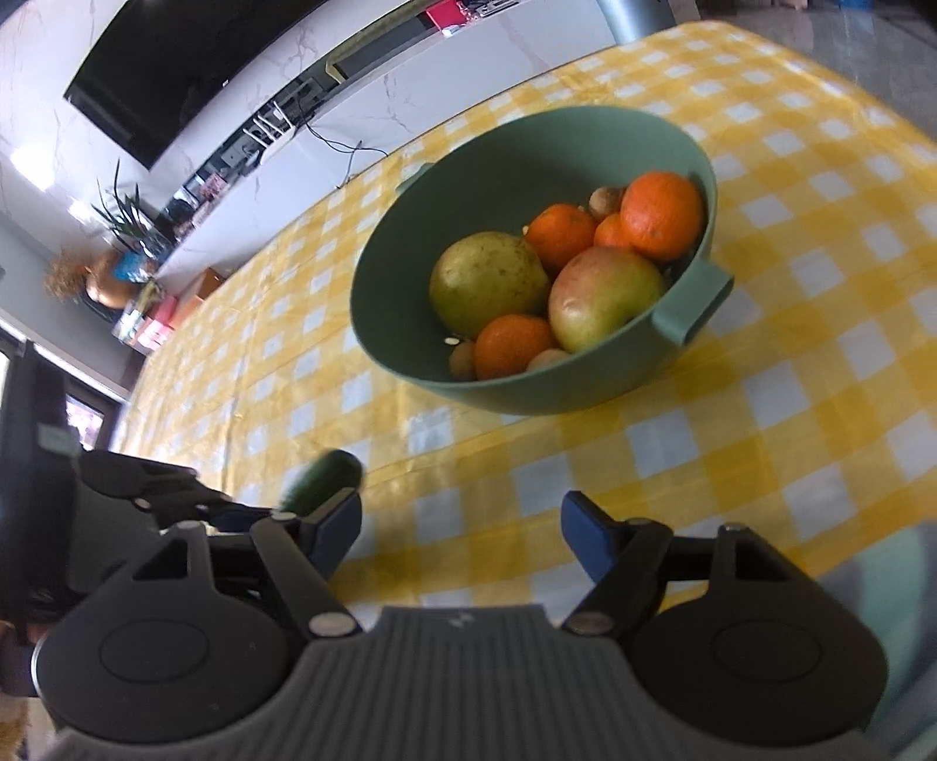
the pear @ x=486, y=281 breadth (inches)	3
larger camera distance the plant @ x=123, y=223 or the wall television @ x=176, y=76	plant
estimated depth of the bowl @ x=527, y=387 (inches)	7
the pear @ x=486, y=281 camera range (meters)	0.23
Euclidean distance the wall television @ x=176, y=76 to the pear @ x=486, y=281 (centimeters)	199
